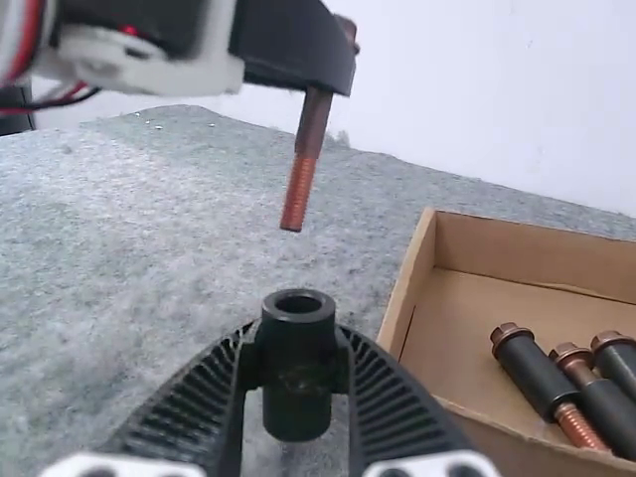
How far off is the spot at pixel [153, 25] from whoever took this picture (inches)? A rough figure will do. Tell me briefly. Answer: The spot at pixel [153, 25] sits about 4 inches away.
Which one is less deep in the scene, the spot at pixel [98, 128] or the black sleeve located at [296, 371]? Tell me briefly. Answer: Looks like the black sleeve located at [296, 371].
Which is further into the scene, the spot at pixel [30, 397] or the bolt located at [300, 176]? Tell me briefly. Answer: The spot at pixel [30, 397] is the more distant one.
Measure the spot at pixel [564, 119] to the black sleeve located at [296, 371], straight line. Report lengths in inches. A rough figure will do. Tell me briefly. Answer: Around 15 inches, point to point.
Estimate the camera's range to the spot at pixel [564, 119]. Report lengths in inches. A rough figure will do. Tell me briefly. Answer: Looks like 16 inches.
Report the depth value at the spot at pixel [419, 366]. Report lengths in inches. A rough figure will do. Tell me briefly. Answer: The camera is 9 inches from the spot at pixel [419, 366].
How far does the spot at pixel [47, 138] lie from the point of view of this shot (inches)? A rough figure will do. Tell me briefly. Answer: I'd say 21 inches.
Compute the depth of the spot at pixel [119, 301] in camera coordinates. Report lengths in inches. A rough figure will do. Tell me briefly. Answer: Roughly 10 inches from the viewpoint.
